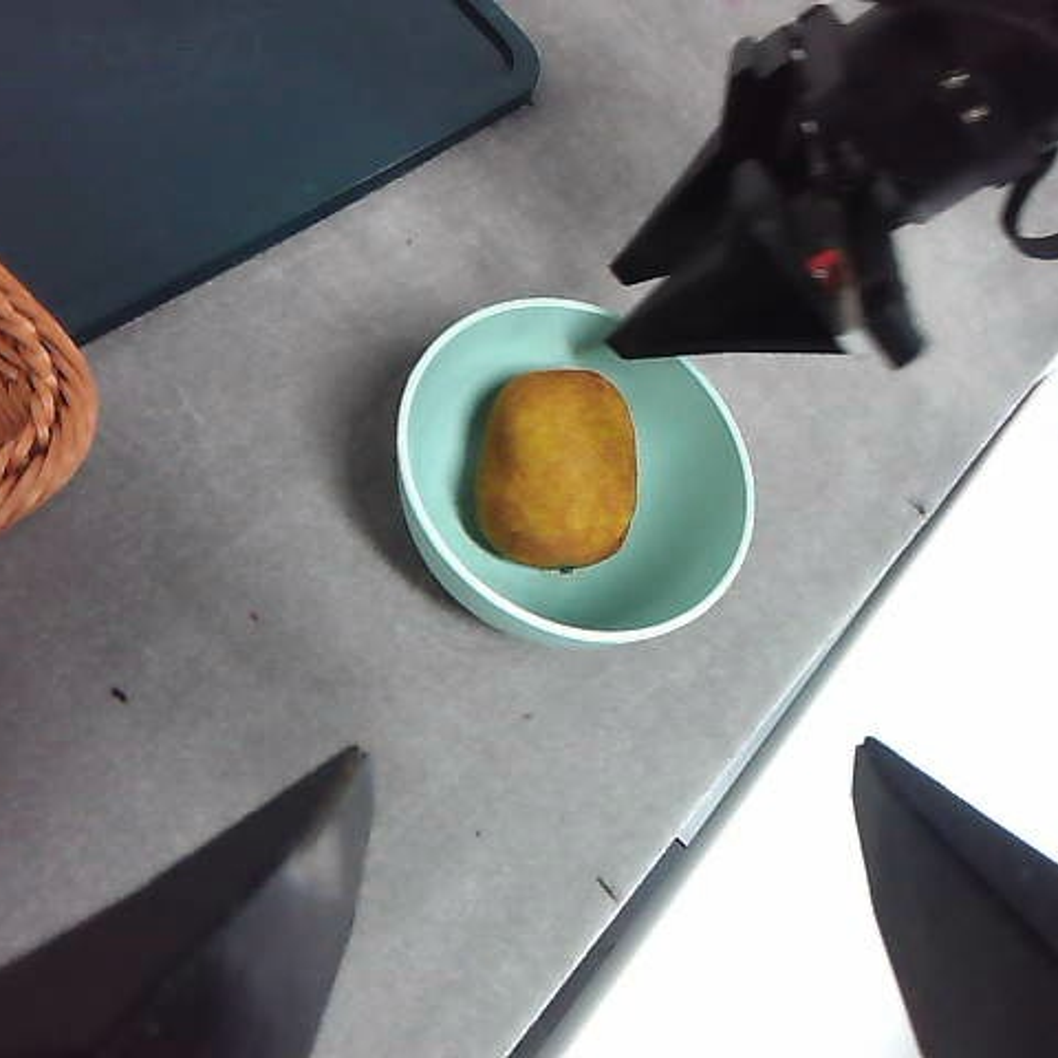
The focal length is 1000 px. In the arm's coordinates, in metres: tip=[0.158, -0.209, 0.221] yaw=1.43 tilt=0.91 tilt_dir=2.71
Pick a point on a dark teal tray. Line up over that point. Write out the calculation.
Dark teal tray: at (126, 144)
Where the gripper would land: (382, 949)
Error right in the image ~ -0.120 m
Error up in the image ~ 0.256 m
Image right, in the arm's axes = (cos(yaw), sin(yaw)) = (cos(1.43), sin(1.43)) = (0.140, 0.990)
Image up, in the arm's axes = (-sin(yaw), cos(yaw)) = (-0.990, 0.140)
Move = error right * image right + error up * image up = -0.120 * (0.140, 0.990) + 0.256 * (-0.990, 0.140) = (-0.270, -0.083) m
New position = tip + move = (0.158, -0.209) + (-0.270, -0.083) = (-0.112, -0.292) m
Length of the move = sqrt((-0.270)**2 + (-0.083)**2) = 0.282 m
Lined up to begin with (within 0.02 m)? 0.282 >= 0.02, so no
